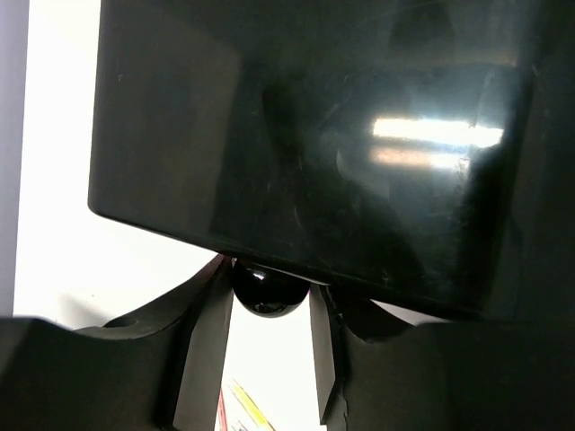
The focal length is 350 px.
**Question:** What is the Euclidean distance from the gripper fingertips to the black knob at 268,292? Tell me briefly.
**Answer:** Measured from the fingertips, the black knob at 268,292 is 2.6cm away.

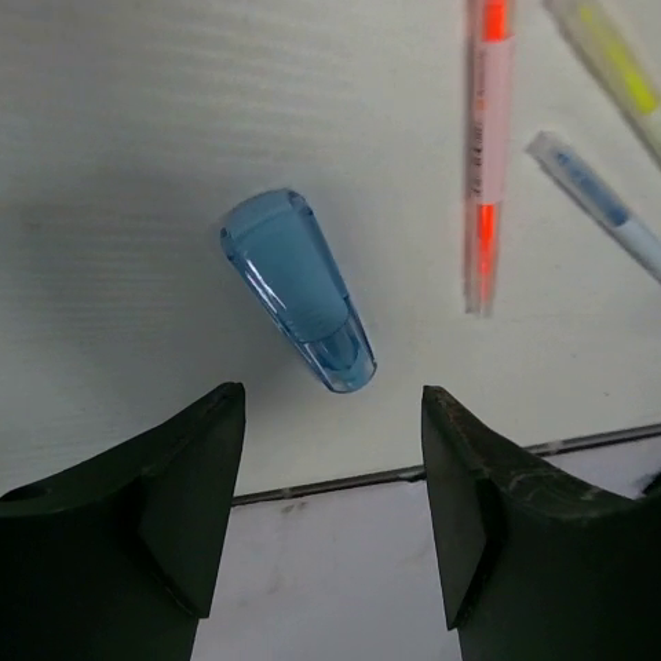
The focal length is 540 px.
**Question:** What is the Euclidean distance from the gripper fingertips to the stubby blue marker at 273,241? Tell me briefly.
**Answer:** Measured from the fingertips, the stubby blue marker at 273,241 is 4.6cm away.

